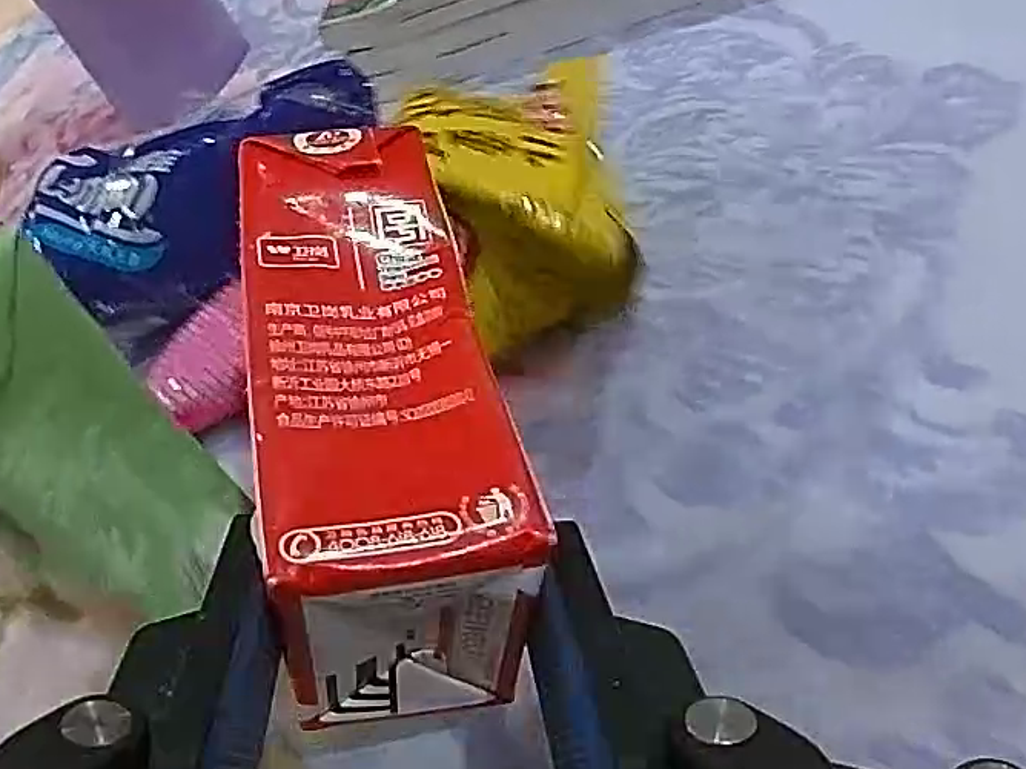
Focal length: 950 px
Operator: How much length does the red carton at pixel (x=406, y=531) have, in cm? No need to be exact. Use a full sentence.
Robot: The true length of the red carton at pixel (x=406, y=531), not its pixel size, is 9 cm.
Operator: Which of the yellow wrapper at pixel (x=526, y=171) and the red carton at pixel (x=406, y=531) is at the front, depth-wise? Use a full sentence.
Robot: Depth-wise, of the yellow wrapper at pixel (x=526, y=171) and the red carton at pixel (x=406, y=531), the nearer is the red carton.
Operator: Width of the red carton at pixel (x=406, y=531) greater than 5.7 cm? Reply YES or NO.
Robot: NO
